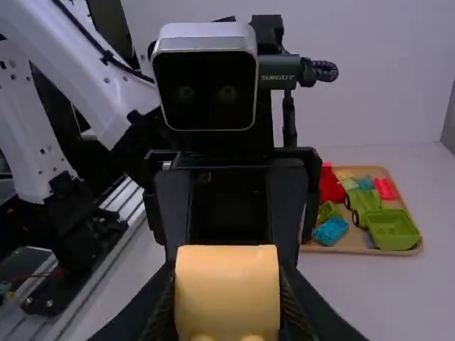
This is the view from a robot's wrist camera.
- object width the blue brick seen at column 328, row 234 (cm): 3
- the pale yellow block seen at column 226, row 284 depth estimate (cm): 8
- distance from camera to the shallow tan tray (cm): 47
